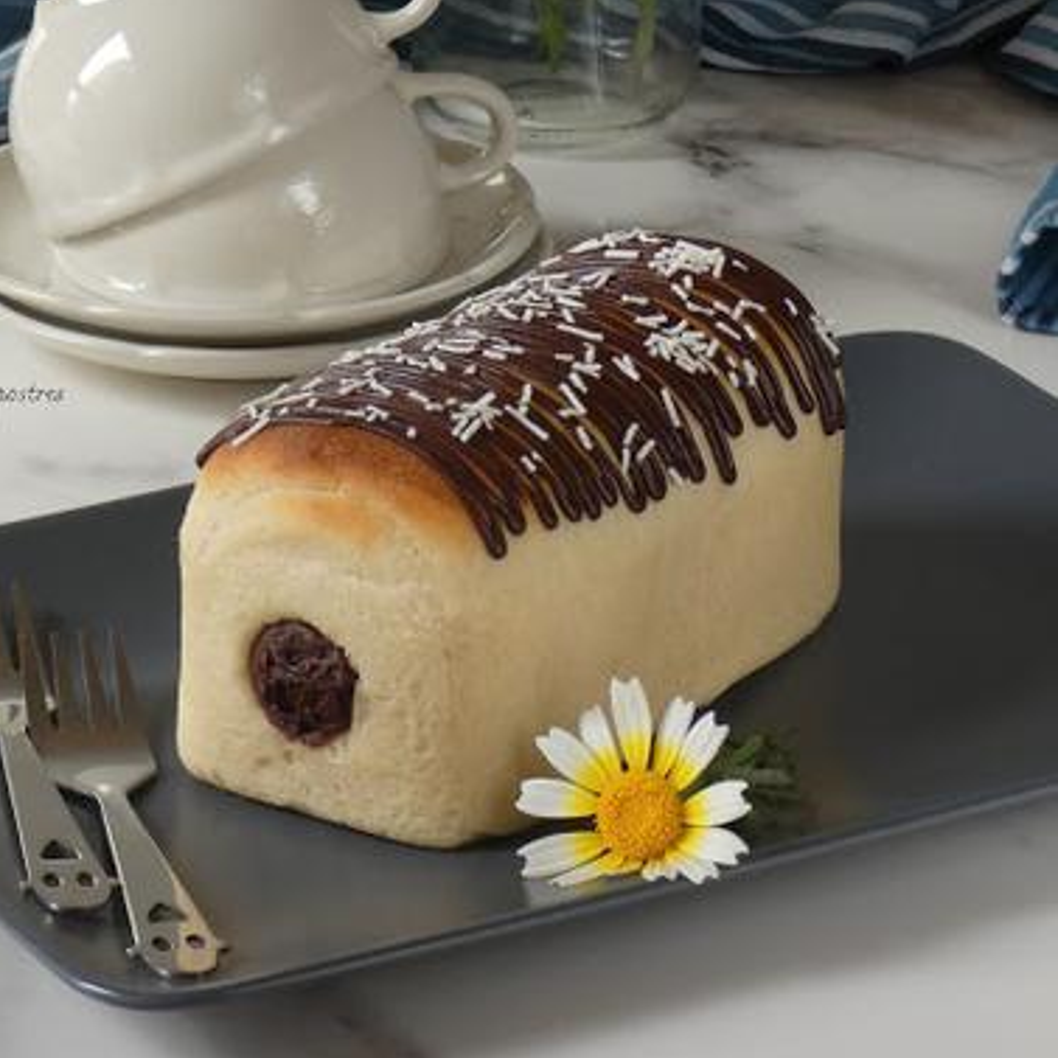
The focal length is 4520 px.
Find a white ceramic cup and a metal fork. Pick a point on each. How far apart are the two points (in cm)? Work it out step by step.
White ceramic cup: at (301, 211), depth ≈ 111.1 cm
Metal fork: at (110, 778), depth ≈ 90.4 cm
Difference in the image plane ≈ 11.8 cm
Depth difference = 111.1 - 90.4 = 20.7 cm
Total distance = √(difference in the image plane² + depth difference²) = √(11.8² + 20.7²) = 23.8 cm
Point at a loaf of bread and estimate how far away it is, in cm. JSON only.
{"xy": [506, 531], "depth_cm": 88.8}
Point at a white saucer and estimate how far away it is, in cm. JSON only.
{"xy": [32, 282], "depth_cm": 113.6}
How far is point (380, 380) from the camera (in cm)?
92.1
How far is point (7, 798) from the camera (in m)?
0.900
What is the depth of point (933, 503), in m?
1.035
